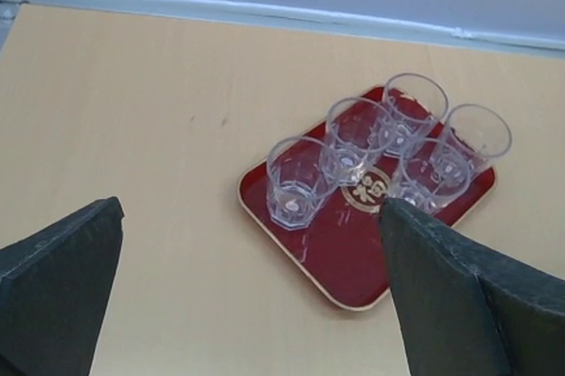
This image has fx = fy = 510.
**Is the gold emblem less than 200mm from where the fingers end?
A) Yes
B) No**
B) No

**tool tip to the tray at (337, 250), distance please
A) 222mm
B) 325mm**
B) 325mm

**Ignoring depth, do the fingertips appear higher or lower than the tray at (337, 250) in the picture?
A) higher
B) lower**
A) higher

